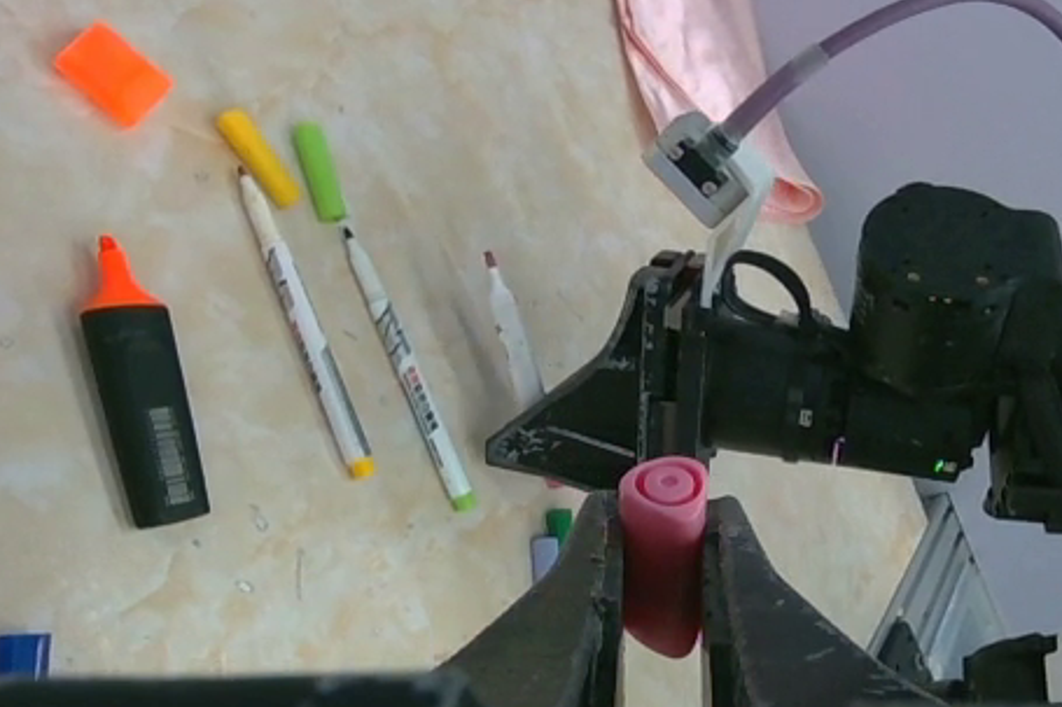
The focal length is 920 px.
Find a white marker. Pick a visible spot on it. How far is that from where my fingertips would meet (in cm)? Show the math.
Where the fingertips would meet: pixel (671, 520), depth ≈ 14.9 cm
White marker: pixel (323, 372), depth ≈ 36.3 cm
Ahead = object depth − fingertip depth = 36.3 − 14.9 = 21.4 cm
Right of the fingertips ≈ -13.7 cm
Down from the fingertips ≈ -3.1 cm
Total distance = √(ahead² + right² + down²) = √(21.4² + (-13.7)² + (-3.1)²) = 25.6 cm
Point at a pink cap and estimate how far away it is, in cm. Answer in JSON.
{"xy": [661, 495], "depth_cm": 12.3}
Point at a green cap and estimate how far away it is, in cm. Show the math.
Location: (318, 169)
Opposite edges: (304, 122), (335, 222)
Size in the image = √((335 − 304)² + (222 − 122)²) = 105 px
Real size ≈ 4.5 cm
Depth = focal length × real size ÷ size in the image = 920 × 4.5 ÷ 105 = 39.4 cm
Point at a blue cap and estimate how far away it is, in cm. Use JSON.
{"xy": [12, 656], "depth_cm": 25.2}
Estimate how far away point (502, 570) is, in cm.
42.2
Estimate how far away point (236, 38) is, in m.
0.382
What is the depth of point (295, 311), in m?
0.361
